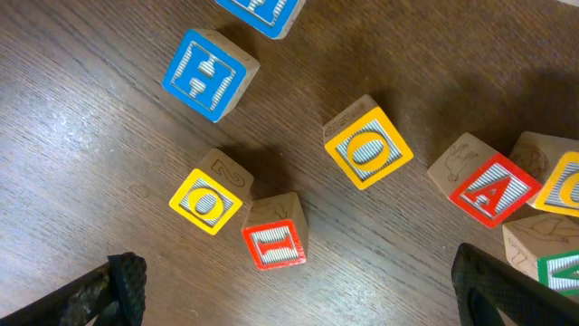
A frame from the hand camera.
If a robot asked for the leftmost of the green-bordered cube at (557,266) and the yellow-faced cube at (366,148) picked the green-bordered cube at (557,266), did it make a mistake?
Yes
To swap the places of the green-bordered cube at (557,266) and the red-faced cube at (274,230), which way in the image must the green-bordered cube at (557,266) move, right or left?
Left
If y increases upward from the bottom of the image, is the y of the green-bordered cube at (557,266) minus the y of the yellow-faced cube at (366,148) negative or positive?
Negative
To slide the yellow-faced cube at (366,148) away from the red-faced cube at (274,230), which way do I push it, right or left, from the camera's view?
Right
